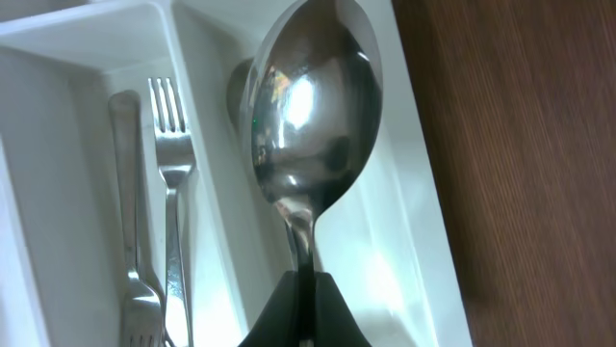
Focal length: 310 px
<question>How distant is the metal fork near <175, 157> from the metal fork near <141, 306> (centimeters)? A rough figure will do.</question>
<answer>approximately 10 centimetres</answer>
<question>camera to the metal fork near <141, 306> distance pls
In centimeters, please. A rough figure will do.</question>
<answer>approximately 21 centimetres</answer>
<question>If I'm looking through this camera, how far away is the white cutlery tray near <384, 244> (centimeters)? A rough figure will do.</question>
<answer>approximately 21 centimetres</answer>
